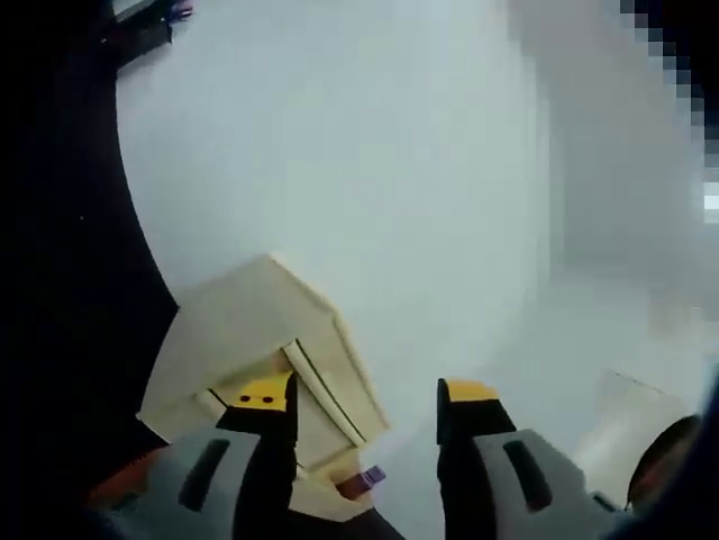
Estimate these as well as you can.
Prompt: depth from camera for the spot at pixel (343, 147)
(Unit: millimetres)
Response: 318 mm

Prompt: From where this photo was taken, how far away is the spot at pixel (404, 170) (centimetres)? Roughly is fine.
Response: 39 cm

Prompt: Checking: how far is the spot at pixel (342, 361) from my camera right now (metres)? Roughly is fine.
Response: 0.13 m

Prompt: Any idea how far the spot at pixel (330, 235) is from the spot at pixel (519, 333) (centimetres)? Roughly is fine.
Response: 91 cm

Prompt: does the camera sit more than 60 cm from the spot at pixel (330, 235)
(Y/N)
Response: N

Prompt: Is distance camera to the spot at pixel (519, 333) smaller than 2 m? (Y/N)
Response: Y

